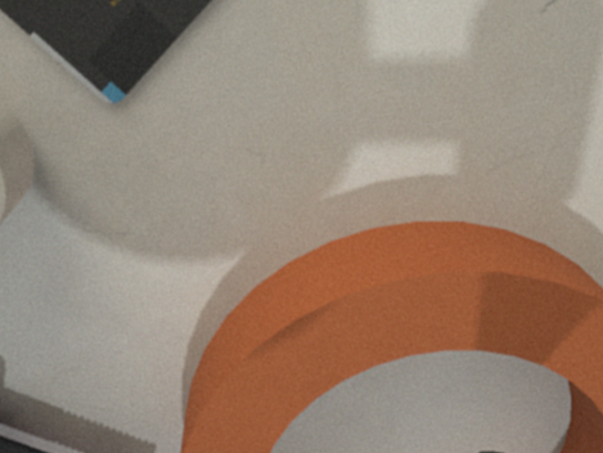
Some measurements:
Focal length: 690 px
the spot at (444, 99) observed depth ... 13.5 cm.
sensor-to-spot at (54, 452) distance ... 16.0 cm.
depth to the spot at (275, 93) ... 13.2 cm.
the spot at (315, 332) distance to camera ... 12.5 cm.
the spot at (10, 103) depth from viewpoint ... 12.9 cm.
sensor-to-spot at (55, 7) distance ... 12.3 cm.
